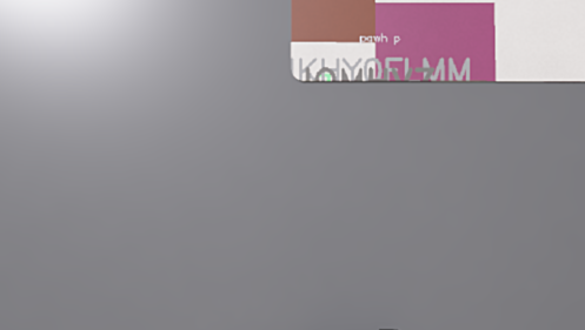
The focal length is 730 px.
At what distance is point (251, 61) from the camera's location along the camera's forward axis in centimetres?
19.9

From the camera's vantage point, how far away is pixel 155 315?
0.193 metres

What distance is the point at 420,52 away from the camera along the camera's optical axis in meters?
0.195

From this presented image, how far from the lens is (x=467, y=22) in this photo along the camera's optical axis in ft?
0.639

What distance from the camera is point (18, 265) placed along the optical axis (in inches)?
7.75

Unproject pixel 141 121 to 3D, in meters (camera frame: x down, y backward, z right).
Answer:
(-0.011, -0.199, -0.040)

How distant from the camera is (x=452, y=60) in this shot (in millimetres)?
194

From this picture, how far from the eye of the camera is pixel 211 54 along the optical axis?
0.654 ft

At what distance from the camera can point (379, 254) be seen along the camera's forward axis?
191 millimetres

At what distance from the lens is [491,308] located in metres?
0.187

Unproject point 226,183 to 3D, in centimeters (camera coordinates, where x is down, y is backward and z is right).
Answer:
(0.5, -19.5, -1.7)
